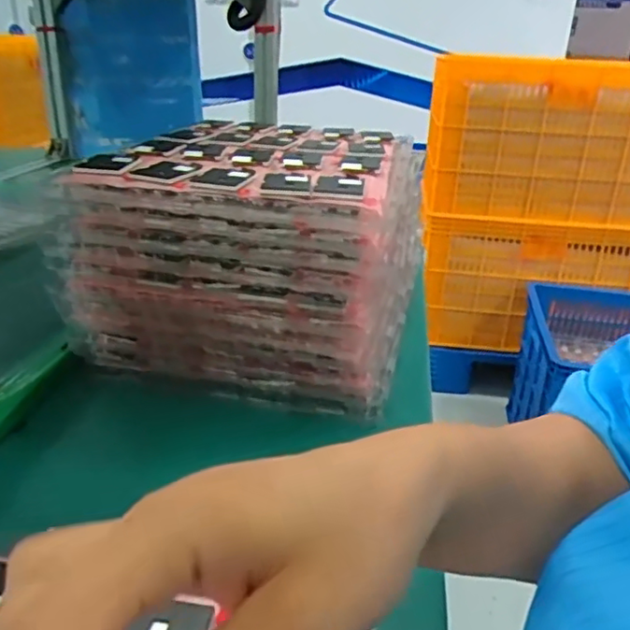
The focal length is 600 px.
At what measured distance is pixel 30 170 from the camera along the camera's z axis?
1.09 m

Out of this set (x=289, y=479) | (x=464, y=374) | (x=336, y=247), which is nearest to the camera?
(x=289, y=479)

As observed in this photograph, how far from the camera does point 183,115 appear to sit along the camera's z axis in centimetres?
117.0

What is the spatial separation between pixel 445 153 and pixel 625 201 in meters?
0.45

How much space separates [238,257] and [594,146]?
1259 millimetres

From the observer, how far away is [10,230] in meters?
0.65

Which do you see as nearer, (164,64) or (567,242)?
(164,64)

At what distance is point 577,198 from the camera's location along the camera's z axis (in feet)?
4.83

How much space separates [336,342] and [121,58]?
0.92 m

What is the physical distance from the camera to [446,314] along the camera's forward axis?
165.6cm

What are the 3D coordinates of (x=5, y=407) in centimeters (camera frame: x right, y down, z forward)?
(-20.8, 6.2, 40.5)

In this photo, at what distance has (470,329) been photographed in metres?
1.67

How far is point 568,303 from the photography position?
155.7 centimetres

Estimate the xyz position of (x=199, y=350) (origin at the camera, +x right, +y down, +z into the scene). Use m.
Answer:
(-0.088, 0.027, 0.461)

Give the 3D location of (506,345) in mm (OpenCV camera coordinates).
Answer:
(533, 85, 1683)

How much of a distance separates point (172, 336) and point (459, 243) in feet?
4.08

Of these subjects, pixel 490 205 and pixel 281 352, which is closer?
pixel 281 352

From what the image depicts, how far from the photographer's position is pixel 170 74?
1099mm

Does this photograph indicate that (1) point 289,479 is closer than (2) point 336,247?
Yes

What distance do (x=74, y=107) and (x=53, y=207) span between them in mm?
802

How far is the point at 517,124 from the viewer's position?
1419 mm

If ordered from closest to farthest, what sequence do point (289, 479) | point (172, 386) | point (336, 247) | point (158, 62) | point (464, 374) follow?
1. point (289, 479)
2. point (336, 247)
3. point (172, 386)
4. point (158, 62)
5. point (464, 374)

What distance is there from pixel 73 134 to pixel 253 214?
0.85 meters
